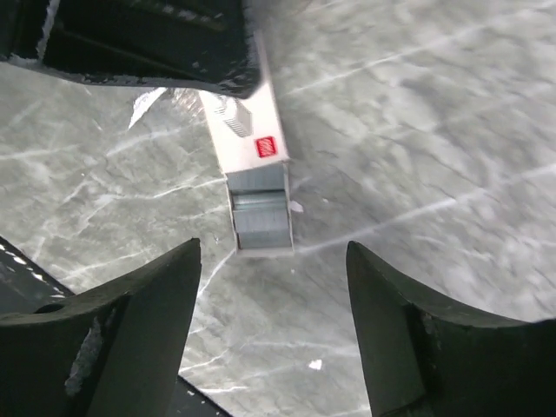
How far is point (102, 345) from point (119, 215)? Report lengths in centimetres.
That's roughly 12.3 centimetres.
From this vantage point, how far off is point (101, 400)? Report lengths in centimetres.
Roughly 7.4 centimetres from the viewpoint.
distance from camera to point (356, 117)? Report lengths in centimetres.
It's 16.0 centimetres away.
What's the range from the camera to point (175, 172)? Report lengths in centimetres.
Looks like 17.2 centimetres.
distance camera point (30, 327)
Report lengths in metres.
0.052 metres, roughly.
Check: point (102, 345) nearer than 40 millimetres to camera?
no
